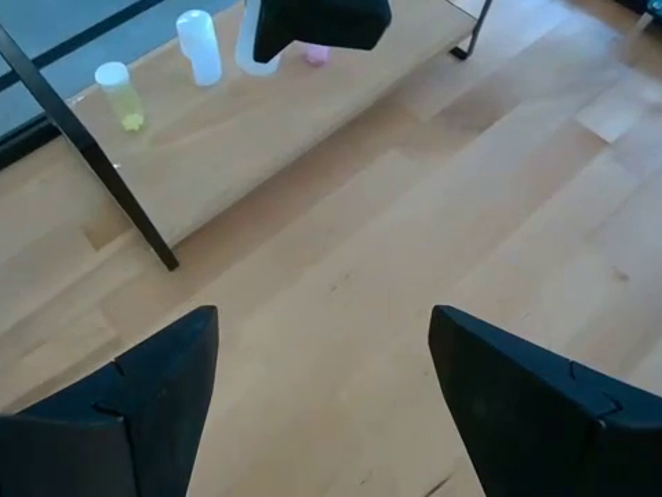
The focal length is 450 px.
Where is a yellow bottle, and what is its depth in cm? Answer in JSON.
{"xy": [119, 94], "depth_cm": 37.8}
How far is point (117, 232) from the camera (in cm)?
42.5
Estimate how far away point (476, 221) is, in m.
0.42
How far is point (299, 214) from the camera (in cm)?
42.7
